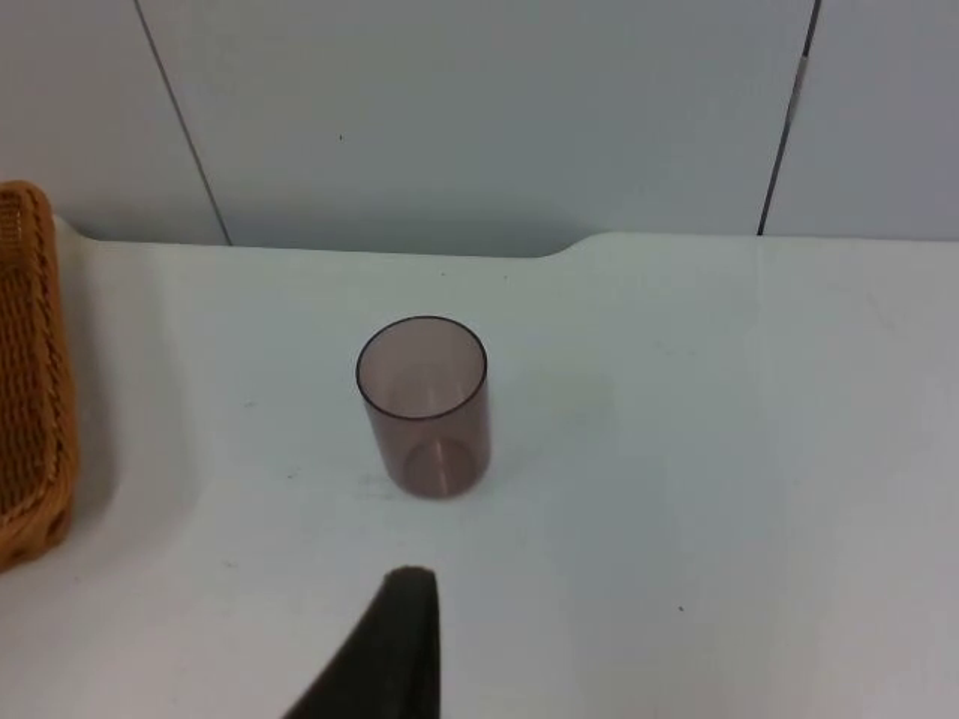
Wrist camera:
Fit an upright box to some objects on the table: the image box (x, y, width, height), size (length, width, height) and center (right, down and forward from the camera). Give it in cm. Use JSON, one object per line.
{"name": "translucent purple cup", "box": [357, 316, 133, 183], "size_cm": [7.2, 6.7, 9.9], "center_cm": [-2.7, 3.5, 51.6]}

